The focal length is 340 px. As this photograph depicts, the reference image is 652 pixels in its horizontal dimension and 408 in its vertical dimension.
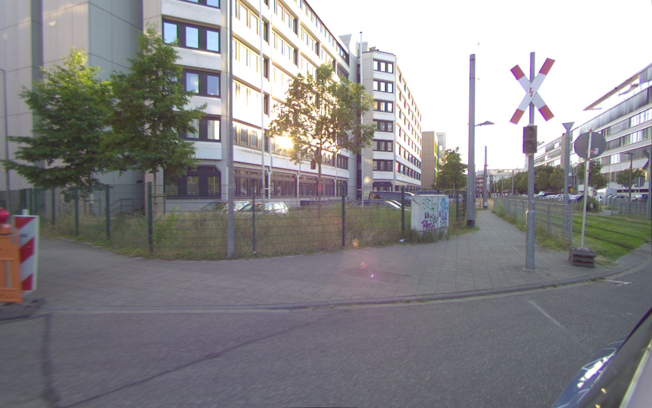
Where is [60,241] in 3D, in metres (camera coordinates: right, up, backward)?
(-7.99, -1.22, -10.32)

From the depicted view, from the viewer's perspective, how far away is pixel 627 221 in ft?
57.3

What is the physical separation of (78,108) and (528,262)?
773 inches

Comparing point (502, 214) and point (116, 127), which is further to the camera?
point (502, 214)

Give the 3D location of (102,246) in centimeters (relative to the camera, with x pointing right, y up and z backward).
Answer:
(-591, -120, -911)

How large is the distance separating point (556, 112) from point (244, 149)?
23184mm

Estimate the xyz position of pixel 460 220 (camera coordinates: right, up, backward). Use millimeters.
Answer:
(5929, -837, -14412)

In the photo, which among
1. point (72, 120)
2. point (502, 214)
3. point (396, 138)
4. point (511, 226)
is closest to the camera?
point (511, 226)

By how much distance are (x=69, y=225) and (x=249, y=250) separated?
7715 mm

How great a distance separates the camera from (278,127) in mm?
10523

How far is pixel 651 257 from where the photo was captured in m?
8.27

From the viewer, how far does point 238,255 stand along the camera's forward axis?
25.8 feet

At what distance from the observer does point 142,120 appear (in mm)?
12828

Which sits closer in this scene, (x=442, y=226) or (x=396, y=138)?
(x=442, y=226)

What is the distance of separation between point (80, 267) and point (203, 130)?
1931cm

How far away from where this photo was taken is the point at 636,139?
65.5 meters

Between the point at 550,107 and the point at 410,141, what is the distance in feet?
235

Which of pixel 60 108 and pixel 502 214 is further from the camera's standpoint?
pixel 502 214

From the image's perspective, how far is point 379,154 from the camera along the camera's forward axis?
55.1 m

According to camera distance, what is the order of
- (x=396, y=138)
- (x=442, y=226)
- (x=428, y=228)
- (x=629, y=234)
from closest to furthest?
(x=428, y=228)
(x=442, y=226)
(x=629, y=234)
(x=396, y=138)

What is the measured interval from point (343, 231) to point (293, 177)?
88.7ft

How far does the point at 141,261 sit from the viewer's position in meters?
7.29

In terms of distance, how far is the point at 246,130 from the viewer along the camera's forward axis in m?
27.9
